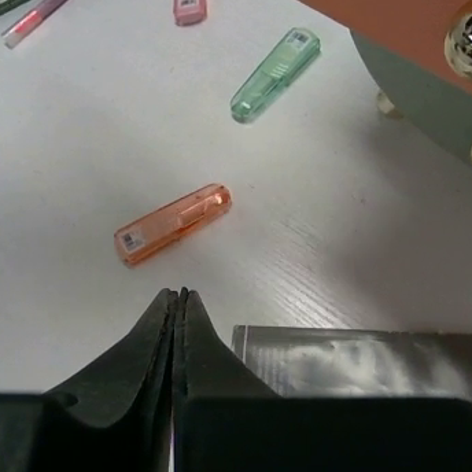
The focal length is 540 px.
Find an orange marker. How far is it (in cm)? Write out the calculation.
Position in the image: (170, 225)
Opposite edges: (117, 253), (230, 193)
Size in pixels = √((230 − 117)² + (253 − 193)²) = 128 px
True size ≈ 8.6 cm
Depth = focal length × true size ÷ size in pixels = 540 × 8.6 ÷ 128 = 36.3 cm
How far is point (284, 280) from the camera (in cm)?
34.3
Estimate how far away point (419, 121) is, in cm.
32.2
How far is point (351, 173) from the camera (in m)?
0.360
